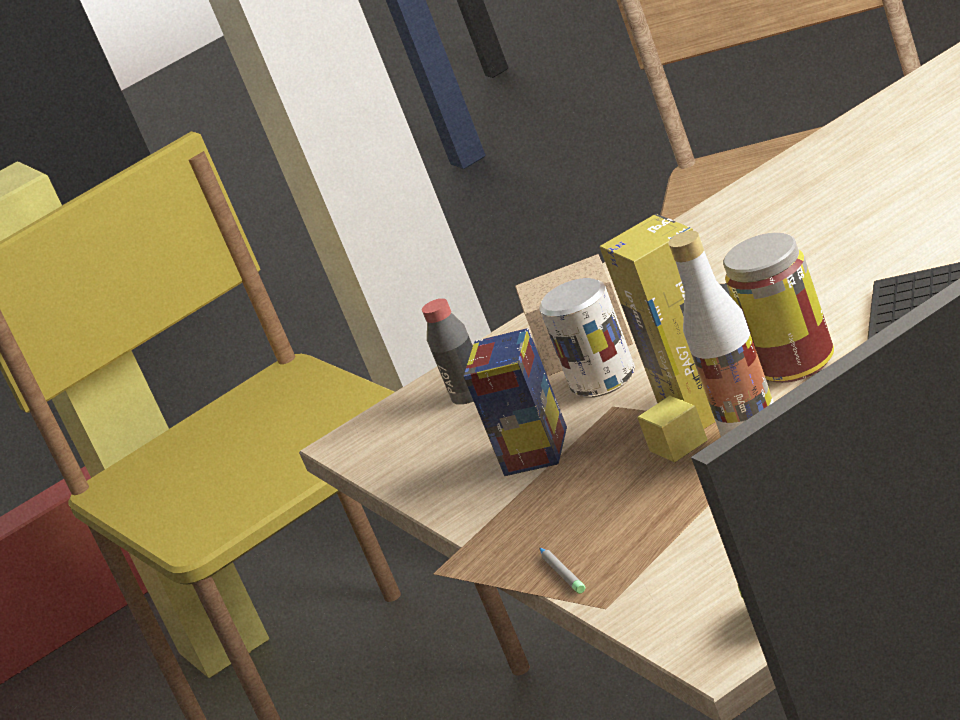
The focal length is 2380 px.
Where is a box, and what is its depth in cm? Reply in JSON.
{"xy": [515, 402], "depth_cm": 242.3}
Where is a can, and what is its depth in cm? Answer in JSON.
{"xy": [587, 337], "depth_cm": 251.3}
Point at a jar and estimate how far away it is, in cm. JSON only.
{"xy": [779, 306], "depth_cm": 238.6}
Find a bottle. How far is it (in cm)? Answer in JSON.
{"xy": [449, 348], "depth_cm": 261.2}
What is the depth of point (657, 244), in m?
2.334
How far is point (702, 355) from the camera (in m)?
2.291
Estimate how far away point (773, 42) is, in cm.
538.0
